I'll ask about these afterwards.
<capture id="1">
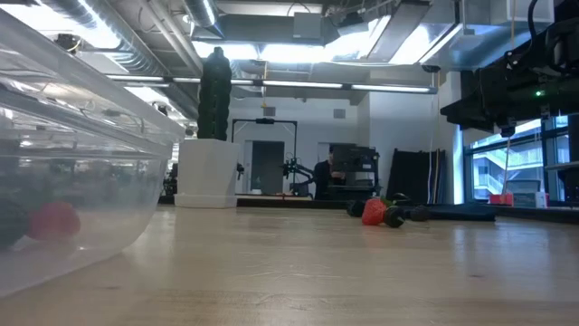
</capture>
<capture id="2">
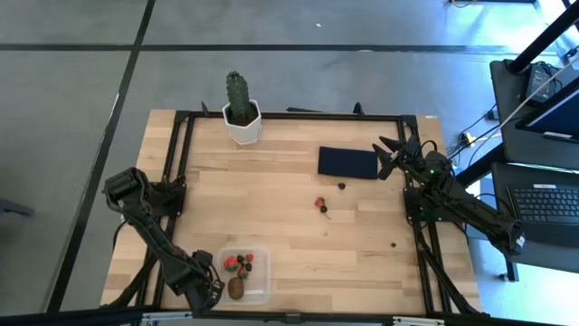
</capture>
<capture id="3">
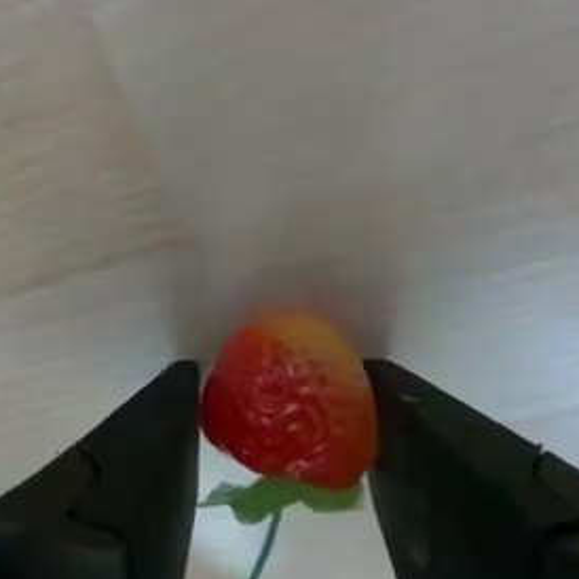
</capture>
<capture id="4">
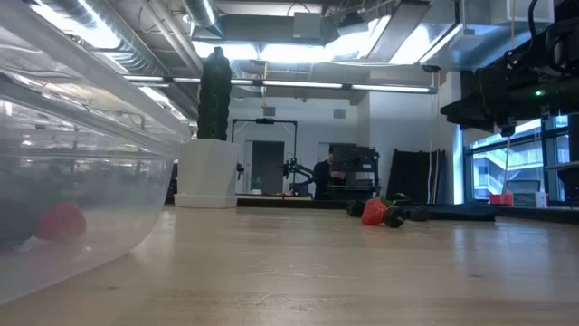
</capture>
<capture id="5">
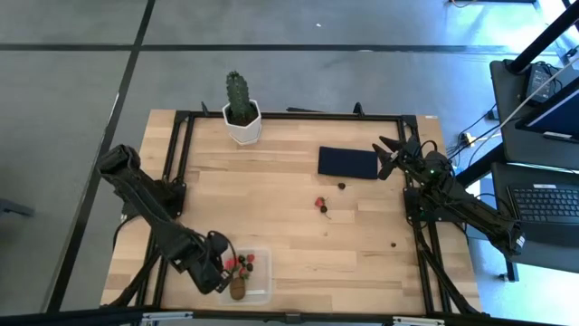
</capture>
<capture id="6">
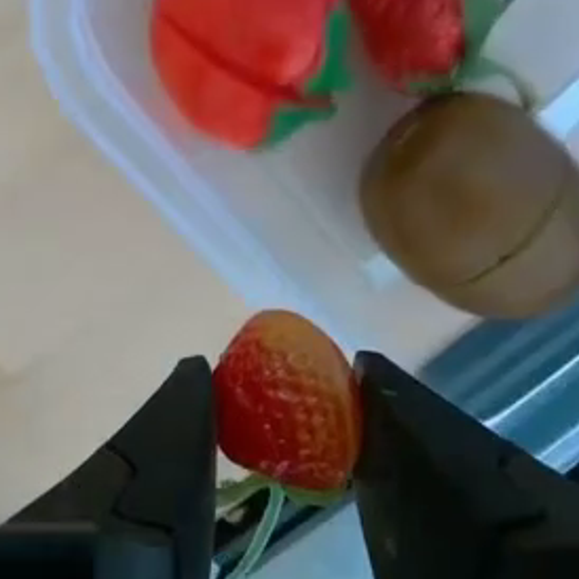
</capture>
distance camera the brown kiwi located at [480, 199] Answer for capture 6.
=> 6.6 inches
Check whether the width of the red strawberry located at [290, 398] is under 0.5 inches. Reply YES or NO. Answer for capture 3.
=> NO
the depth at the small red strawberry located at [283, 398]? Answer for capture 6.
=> 3.5 inches
